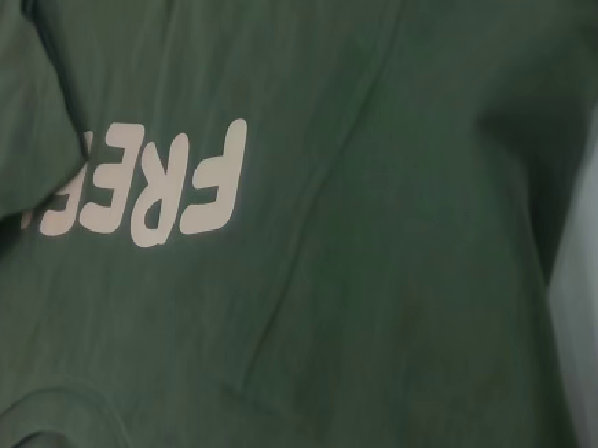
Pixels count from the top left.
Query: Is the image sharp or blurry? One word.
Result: Blurry
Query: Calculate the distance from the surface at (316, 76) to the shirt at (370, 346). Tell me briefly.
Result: Looks like 0.109 m.
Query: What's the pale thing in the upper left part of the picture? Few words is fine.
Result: upside-down printed lettering
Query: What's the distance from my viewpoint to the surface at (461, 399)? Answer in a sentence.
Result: That's 0.227 m.
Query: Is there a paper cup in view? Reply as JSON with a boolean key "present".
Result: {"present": false}
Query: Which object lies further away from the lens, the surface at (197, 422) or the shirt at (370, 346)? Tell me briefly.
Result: The surface at (197, 422).
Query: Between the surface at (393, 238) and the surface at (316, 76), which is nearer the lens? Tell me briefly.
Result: The surface at (393, 238), it seems.
